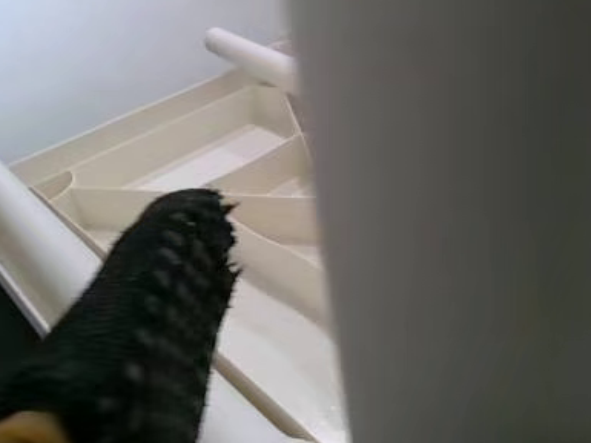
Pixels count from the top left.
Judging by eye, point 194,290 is 78 mm from the camera.
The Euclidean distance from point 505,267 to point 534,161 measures 11 mm.
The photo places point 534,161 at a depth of 50 mm.
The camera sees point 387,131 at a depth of 55 mm.
